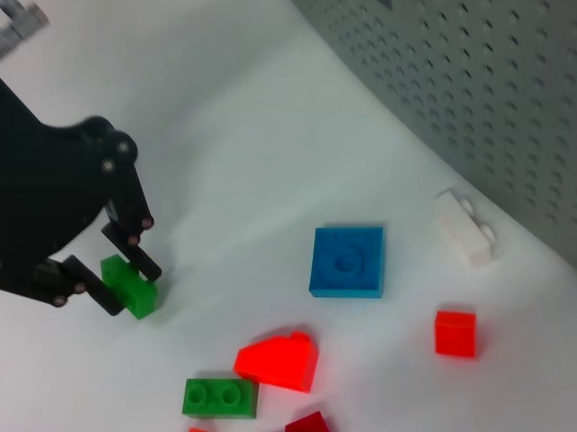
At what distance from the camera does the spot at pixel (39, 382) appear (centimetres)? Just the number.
33.0
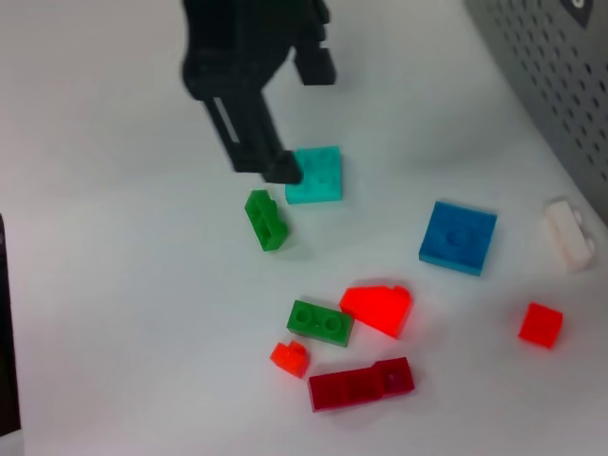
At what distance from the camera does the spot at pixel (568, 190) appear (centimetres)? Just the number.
30.5
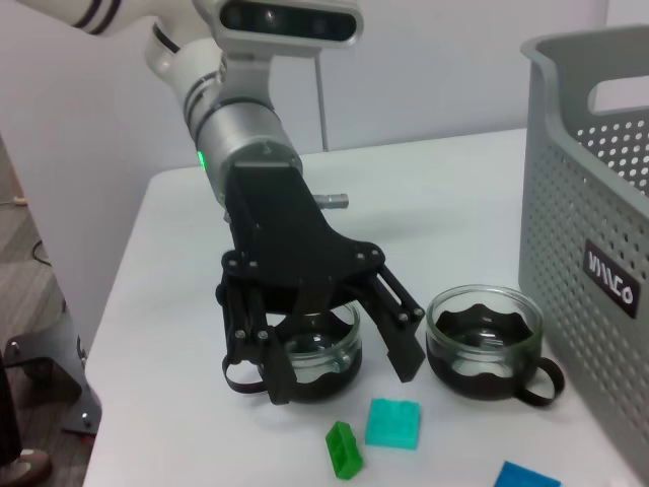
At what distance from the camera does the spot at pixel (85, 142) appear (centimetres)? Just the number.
76.9
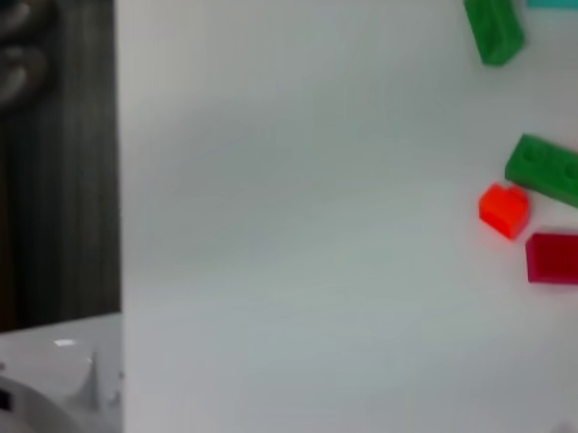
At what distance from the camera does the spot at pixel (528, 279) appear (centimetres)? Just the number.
28.4
